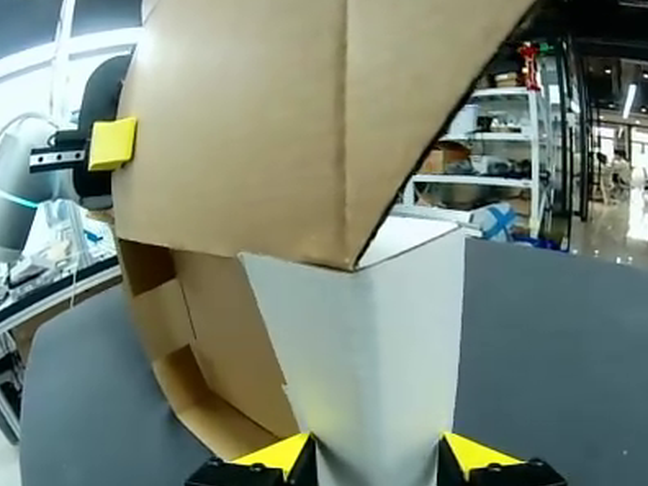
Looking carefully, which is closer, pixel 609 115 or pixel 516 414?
pixel 516 414

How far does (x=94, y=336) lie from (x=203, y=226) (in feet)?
1.443

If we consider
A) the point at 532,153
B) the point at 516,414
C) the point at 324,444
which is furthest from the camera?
the point at 532,153

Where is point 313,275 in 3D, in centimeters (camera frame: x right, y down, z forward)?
(-0.2, 0.7, 7.0)

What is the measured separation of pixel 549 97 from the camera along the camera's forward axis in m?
2.203

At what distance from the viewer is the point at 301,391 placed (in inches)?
3.59

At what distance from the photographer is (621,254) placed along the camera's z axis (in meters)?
2.414

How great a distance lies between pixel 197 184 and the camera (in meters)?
0.098

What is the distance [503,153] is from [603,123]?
3.701 meters

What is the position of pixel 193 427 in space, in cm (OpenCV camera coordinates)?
(-9.6, 12.3, 20.4)

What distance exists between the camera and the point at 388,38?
0.184ft

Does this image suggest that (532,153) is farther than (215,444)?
Yes

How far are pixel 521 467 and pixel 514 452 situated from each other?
4.46 inches

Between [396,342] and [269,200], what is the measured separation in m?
0.042

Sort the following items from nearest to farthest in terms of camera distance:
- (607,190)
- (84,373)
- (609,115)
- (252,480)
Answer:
(252,480), (84,373), (609,115), (607,190)

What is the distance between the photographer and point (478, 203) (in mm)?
2782

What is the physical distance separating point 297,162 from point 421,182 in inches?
123.28

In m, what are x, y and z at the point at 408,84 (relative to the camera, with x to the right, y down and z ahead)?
(0.014, -0.029, 0.055)

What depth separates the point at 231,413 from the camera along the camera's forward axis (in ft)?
0.711

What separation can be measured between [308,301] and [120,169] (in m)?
0.152

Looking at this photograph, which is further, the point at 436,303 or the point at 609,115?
the point at 609,115

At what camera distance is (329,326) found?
72mm

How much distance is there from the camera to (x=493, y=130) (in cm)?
236.5
